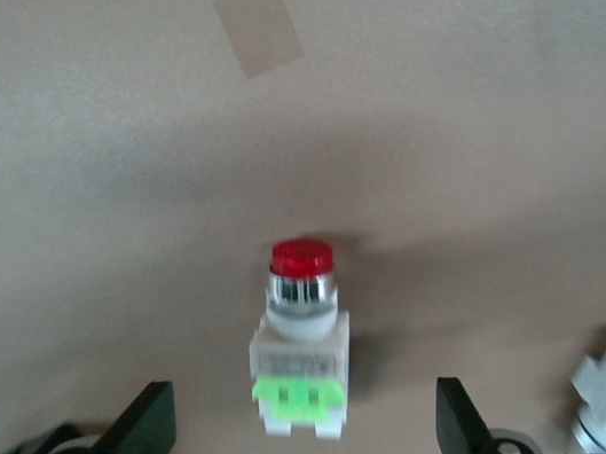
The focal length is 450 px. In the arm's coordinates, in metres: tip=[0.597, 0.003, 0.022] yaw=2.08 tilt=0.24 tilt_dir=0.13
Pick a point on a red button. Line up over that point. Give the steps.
Red button: at (300, 352)
Spot straight below the gripper: (310, 377)
Error right in the picture ~ -0.004 m
Error up in the picture ~ 0.010 m
Picture right, in the arm's axes = (cos(yaw), sin(yaw)) = (cos(2.08), sin(2.08)) = (-0.487, 0.873)
Picture up, in the arm's axes = (-sin(yaw), cos(yaw)) = (-0.873, -0.487)
Move = error right * picture right + error up * picture up = -0.004 * (-0.487, 0.873) + 0.010 * (-0.873, -0.487) = (-0.007, -0.008) m
Goal = tip + move = (0.597, 0.003) + (-0.007, -0.008) = (0.590, -0.005) m
Length of the move = sqrt((-0.007)**2 + (-0.008)**2) = 0.011 m
Lined up to begin with (within 0.02 m)? 0.011 < 0.02, so yes
